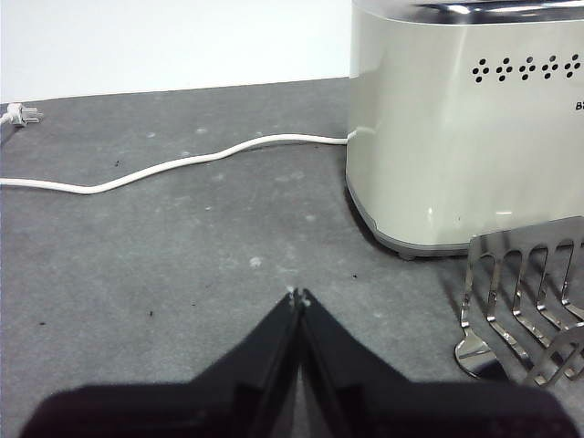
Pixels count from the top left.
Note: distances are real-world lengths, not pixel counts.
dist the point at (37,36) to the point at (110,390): 76.5cm
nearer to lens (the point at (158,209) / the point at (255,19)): the point at (158,209)
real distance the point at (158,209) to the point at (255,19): 43.5cm
